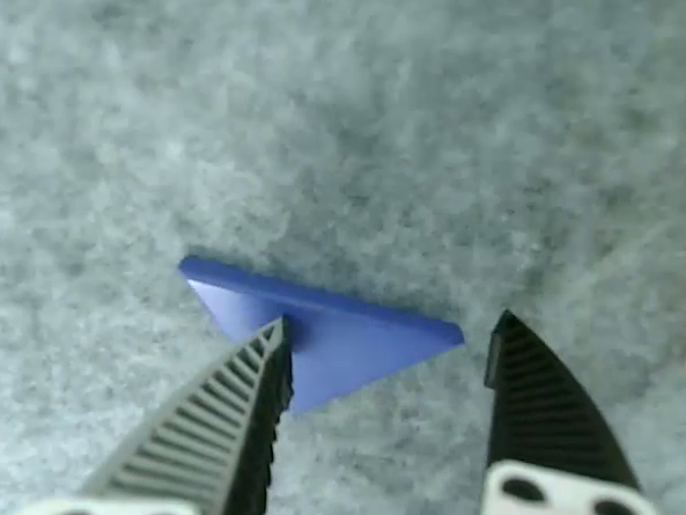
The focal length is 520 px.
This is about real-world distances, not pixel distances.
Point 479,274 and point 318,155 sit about 1.8 in from each other.
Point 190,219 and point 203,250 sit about 0.3 in from each other.
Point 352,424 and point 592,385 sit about 2.5 in from each other.
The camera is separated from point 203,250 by 4.6 in.
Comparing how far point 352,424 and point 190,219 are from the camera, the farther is point 352,424.
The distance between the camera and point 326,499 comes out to 6.0 in.
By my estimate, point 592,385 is 5.4 in from the camera.
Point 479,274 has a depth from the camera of 4.8 in.
